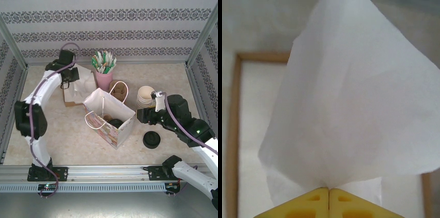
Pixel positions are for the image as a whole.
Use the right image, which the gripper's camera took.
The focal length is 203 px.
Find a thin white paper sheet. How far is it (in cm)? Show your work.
Pixel: (361, 103)
Opposite edges: (348, 182), (397, 29)
Span in the image = √((397 - 348)² + (182 - 29)²) = 161 px
Actual span ≈ 9.0 cm
Depth = focal length × actual span / span in the image = 203 × 9.0 / 161 = 11.3 cm
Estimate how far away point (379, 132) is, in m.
0.107
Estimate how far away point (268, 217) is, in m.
0.066
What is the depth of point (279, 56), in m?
0.221
